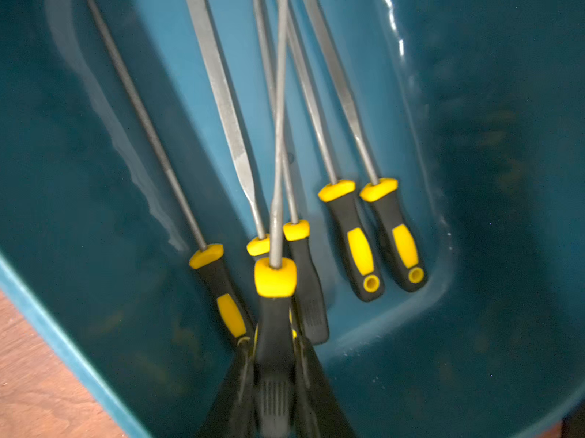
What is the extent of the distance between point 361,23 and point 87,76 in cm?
11.5

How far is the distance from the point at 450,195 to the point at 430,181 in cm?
1.0

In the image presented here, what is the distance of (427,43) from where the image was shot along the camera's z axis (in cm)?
10.2

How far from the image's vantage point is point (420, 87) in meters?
0.111

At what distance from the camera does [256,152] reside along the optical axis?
0.369ft

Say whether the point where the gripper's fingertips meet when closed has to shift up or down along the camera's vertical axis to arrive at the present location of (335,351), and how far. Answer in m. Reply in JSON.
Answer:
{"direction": "down", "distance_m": 0.022}

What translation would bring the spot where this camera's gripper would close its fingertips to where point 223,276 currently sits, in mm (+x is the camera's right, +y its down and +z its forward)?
(-29, -24, 22)

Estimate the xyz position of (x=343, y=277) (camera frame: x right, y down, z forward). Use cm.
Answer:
(2.7, 3.0, 13.7)

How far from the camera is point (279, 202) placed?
0.107m

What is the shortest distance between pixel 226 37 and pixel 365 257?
0.110 m

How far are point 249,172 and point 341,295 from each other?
0.265 feet

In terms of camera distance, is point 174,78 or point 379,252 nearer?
point 174,78

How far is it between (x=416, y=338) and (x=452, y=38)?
0.419 feet

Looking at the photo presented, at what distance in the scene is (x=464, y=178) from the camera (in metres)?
0.113

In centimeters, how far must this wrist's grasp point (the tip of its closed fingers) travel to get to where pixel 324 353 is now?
5.9

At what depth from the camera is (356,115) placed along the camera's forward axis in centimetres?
11.2

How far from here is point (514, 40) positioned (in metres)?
0.077

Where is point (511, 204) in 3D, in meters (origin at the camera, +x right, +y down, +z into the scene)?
(0.082, -0.005, 0.097)

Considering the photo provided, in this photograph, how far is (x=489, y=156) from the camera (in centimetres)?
9.8

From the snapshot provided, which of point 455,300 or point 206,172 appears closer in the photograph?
point 206,172

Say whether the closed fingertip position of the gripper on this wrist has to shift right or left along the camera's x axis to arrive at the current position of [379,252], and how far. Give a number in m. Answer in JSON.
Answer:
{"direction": "right", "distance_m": 0.051}

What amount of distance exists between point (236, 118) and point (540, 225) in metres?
0.119

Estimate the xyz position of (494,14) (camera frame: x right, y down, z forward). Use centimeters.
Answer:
(6.2, -5.8, 7.8)

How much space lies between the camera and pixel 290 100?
0.358 ft

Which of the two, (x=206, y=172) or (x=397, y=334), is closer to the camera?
(x=206, y=172)
